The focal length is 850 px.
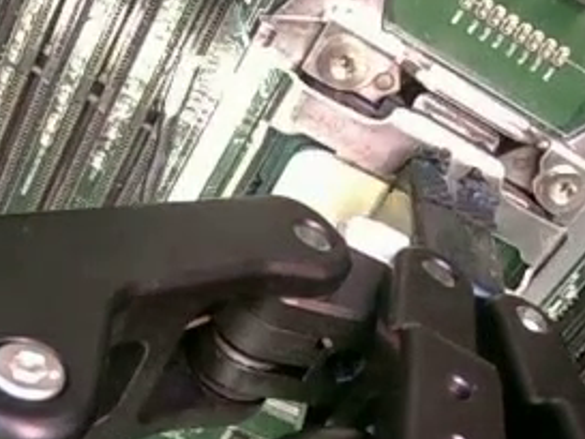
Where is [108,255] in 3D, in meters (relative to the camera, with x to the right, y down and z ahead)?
(-0.019, 0.004, 0.090)

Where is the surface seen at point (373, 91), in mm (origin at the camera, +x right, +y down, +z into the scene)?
(14, -22, 150)

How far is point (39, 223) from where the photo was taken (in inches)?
3.54

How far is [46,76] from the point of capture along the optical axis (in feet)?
0.500

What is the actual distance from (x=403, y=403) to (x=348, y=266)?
3.3 cm

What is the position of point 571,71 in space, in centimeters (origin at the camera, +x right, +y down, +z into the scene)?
(4.9, -2.6, 14.8)

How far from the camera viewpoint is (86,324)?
0.079 metres

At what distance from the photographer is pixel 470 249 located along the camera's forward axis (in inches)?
5.41

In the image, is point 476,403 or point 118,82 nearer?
point 476,403

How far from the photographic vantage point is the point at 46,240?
8.8 centimetres

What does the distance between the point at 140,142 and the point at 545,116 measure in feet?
0.241

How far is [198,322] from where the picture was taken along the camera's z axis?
0.361 ft

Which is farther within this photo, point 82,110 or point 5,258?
point 82,110

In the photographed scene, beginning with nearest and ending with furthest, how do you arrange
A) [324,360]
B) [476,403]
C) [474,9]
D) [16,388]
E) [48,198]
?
[16,388] → [476,403] → [324,360] → [474,9] → [48,198]

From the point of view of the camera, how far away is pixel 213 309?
0.356 feet

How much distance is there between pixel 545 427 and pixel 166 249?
49 mm

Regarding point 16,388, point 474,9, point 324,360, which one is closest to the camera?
point 16,388

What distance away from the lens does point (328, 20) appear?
14.4 cm

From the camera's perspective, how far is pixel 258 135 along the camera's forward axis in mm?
156

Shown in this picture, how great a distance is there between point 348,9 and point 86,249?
2.87 inches

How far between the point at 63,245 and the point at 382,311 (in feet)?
0.141

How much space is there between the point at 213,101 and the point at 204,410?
0.065m

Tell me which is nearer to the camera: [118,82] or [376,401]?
[376,401]
